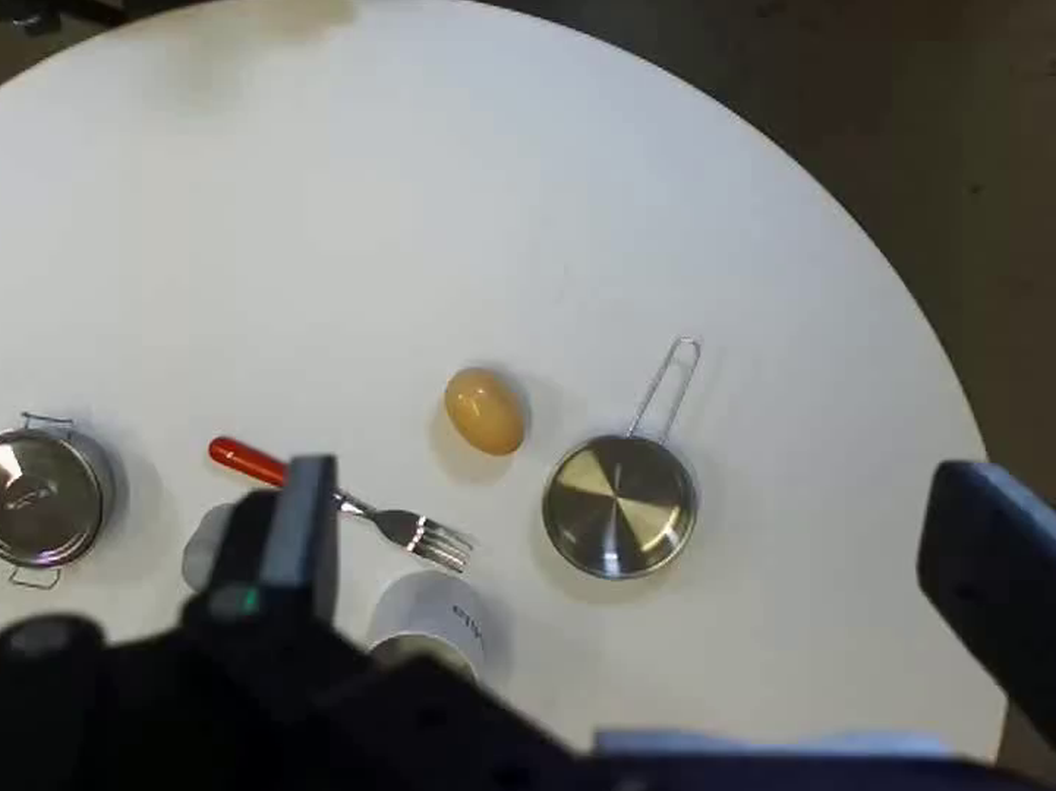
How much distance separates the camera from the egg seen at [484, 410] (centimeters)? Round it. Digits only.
68
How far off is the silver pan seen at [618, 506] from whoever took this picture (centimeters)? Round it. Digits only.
70
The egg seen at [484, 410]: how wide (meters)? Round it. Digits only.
0.06
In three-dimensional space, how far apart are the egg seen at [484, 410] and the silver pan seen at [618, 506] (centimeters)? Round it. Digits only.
11
